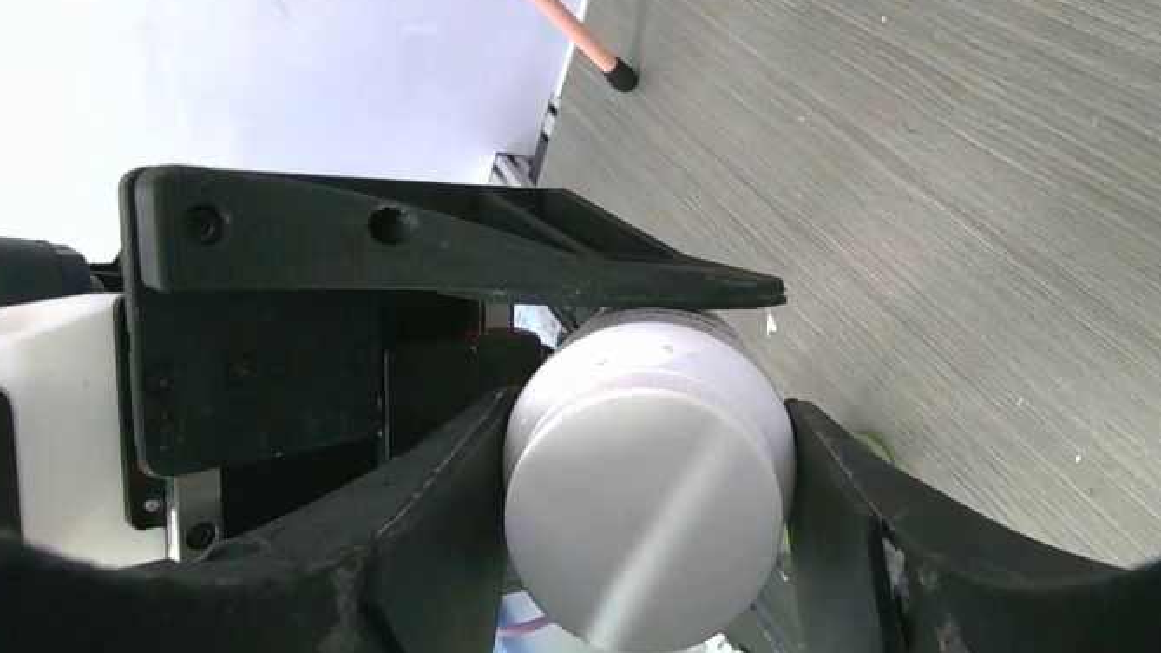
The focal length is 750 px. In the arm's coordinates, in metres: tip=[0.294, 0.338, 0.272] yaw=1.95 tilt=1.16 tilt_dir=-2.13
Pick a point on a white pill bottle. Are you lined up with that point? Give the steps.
White pill bottle: pixel (651, 468)
Spot straight below the gripper: (1159, 350)
Error right in the image ≈ 0.038 m (measured parallel to the ground, though from here the point appears left of the landing spot)
Error up in the image ≈ 0.000 m
Image right, in the arm's axes = (cos(yaw), sin(yaw)) = (cos(1.95), sin(1.95)) = (-0.370, 0.929)
Image up, in the arm's axes = (-sin(yaw), cos(yaw)) = (-0.929, -0.370)
Move = error right × image right + error up × image up = 0.038 × (-0.370, 0.929) + 0.000 × (-0.929, -0.370) = (-0.014, 0.035) m
Goal = tip + move = (0.294, 0.338) + (-0.014, 0.035) = (0.280, 0.373) m
Length of the move = √((-0.014)² + 0.035²) = 0.038 m
Lined up (within 0.02 m)? 0.038 ≥ 0.02, so no
